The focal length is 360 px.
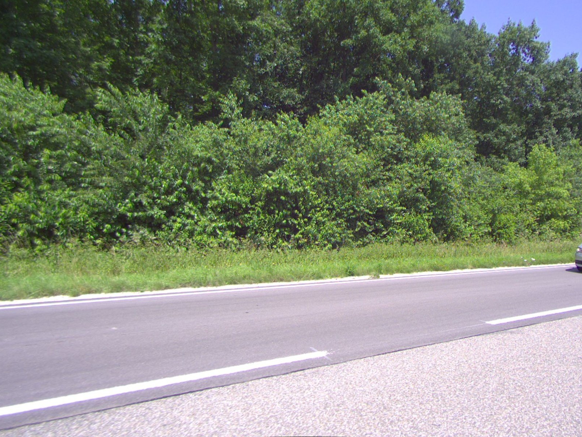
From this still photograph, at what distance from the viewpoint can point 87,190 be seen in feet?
34.5

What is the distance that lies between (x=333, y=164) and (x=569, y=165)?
19.0 meters

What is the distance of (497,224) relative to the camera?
18.9 m

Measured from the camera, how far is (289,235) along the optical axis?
13472 mm

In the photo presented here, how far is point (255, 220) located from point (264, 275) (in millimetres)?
3412

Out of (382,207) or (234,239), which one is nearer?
(234,239)

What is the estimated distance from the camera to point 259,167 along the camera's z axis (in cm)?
1441

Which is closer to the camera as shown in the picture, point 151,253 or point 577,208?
point 151,253

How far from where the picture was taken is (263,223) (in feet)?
42.3

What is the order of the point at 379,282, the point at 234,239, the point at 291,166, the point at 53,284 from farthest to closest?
1. the point at 291,166
2. the point at 234,239
3. the point at 379,282
4. the point at 53,284

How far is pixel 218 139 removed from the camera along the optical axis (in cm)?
1302

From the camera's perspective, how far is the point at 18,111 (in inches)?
380

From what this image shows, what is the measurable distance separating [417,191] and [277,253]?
771cm

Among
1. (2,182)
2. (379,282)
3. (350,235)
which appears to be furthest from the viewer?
(350,235)

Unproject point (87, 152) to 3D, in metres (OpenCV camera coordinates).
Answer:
(-6.55, -2.05, 11.93)

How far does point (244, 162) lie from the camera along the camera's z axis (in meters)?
13.2

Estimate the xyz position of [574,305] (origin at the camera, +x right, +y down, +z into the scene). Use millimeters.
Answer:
(5276, 1562, 6399)

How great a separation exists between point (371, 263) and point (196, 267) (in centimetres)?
530

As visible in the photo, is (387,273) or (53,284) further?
(387,273)

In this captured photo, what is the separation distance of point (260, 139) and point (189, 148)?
2354mm

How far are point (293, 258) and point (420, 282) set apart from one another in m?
4.11

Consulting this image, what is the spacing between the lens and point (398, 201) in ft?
55.2

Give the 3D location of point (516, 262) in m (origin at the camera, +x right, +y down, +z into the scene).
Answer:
(8.59, 1.59, 13.19)
